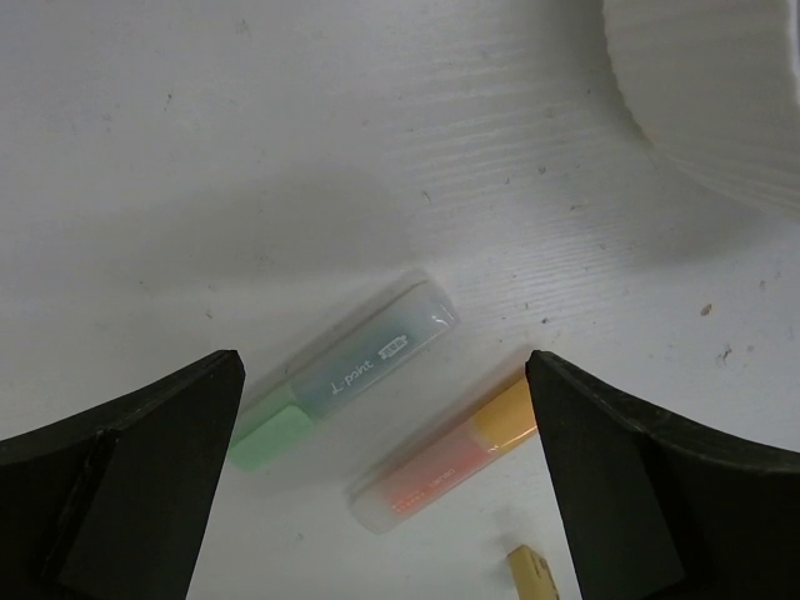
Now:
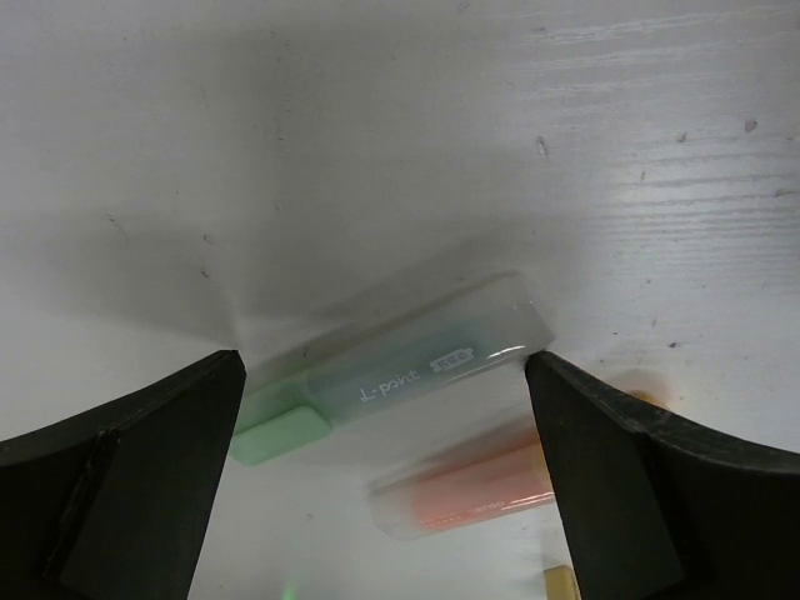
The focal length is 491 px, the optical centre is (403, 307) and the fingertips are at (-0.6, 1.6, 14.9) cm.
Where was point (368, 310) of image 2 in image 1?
[329, 325]
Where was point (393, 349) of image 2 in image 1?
[351, 349]
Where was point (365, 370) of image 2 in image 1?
[333, 369]
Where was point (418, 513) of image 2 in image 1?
[390, 498]
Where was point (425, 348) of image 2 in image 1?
[374, 343]
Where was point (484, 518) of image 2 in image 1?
[443, 491]
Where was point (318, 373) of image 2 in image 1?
[298, 379]
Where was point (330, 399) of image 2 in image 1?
[310, 397]
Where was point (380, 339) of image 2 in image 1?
[341, 345]
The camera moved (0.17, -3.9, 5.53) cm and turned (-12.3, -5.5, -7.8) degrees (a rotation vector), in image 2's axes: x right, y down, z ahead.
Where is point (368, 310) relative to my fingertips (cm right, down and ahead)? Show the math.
Match in image 1: (329, 325)
Lens distortion: small
Corrected for the turn = (329, 325) rotated by (12.3, 5.5, 7.8) degrees = (381, 212)
Disparity in y = 212 - 310 = -98 px
Pixels from centre = 212 - 307 = -95 px
Depth = (focal length · move down - pixels from centre · move ahead) / disparity = (491 · (-3.9) - (-95) · 5.53) / (-98) = (-1914.9 - (-525.35)) / (-98) = -1389.55 / (-98) = 14.2 cm
Right of the camera = (x - centre x) · depth / focal length = (368 - 403) · 14.2 / 491 = -1.0 cm
Down from the camera = (y - centre y) · depth / focal length = (310 - 307) · 14.2 / 491 = 0.1 cm
Offset = (right, down, depth) - fingertips = (-1.0, 0.1, 14.2) - (-0.6, 1.6, 14.9) = (-0.4, -1.5, -0.7) cm
If I closed now, would that point be between the fingertips? maybe
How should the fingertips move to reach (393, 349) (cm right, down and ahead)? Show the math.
Match in image 1: (351, 349)
Lens distortion: small
Corrected for the turn = (351, 349) rotated by (12.3, 5.5, 7.8) degrees = (400, 239)
Disparity in y = 239 - 349 = -110 px
Pixels from centre = 239 - 307 = -68 px
Depth = (focal length · move down - pixels from centre · move ahead) / disparity = (491 · (-3.9) - (-68) · 5.53) / (-110) = (-1914.9 - (-376.04)) / (-110) = -1538.86 / (-110) = 14.0 cm
Right of the camera = (x - centre x) · depth / focal length = (393 - 403) · 14.0 / 491 = -0.3 cm
Down from the camera = (y - centre y) · depth / focal length = (349 - 307) · 14.0 / 491 = 1.2 cm
Offset = (right, down, depth) - fingertips = (-0.3, 1.2, 14.0) - (-0.6, 1.6, 14.9) = (0.3, -0.4, -0.9) cm
If I closed now, would that point be between the fingertips? maybe
